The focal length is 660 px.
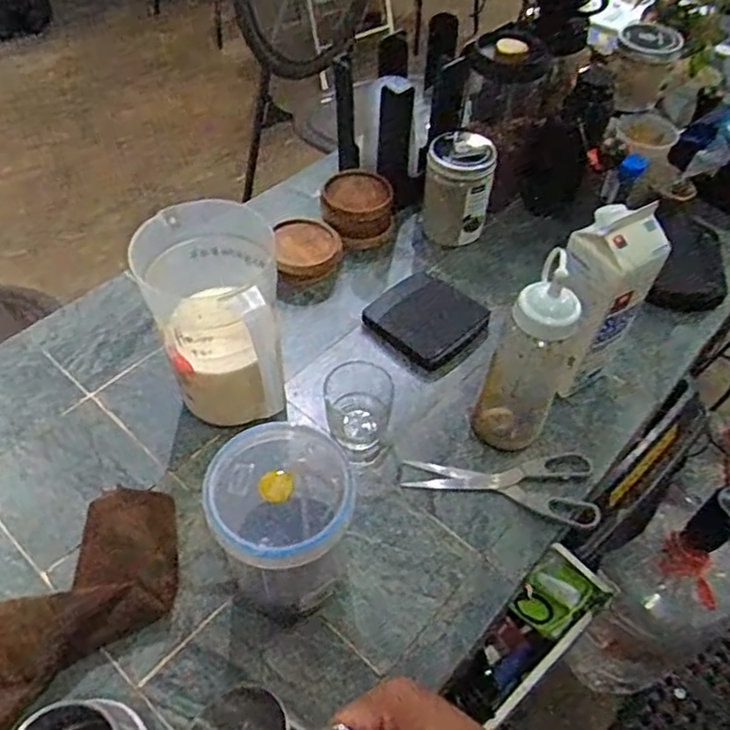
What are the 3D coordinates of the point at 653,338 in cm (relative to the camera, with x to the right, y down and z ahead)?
(36.0, -3.3, 81.8)

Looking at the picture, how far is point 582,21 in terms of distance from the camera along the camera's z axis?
34.68 inches

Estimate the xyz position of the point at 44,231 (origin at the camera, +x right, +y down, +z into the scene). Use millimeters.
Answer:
(-1096, -456, 2246)

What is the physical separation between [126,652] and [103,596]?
54 mm

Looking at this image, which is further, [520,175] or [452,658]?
[520,175]

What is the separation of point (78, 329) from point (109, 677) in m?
0.432

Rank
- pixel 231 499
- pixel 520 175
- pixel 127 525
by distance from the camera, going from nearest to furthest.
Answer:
pixel 231 499 → pixel 127 525 → pixel 520 175

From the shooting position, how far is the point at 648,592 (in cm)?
124.3

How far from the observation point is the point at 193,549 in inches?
25.14

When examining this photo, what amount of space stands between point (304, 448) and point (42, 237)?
2.075 m

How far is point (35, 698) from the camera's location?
539 mm

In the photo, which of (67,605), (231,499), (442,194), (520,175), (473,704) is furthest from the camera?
(520,175)

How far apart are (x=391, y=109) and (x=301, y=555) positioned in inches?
25.32

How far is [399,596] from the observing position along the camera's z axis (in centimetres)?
62.2

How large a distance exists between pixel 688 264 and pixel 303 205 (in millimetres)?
596

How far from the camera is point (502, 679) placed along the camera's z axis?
0.772 meters

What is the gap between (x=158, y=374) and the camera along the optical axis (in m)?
0.776

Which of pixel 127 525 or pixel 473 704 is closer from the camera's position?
pixel 127 525

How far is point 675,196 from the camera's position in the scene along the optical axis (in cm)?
102.2

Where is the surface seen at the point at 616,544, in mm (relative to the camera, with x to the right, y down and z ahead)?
(461, 329, 1206)

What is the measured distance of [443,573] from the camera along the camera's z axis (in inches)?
25.10

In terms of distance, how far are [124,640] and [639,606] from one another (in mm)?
1037
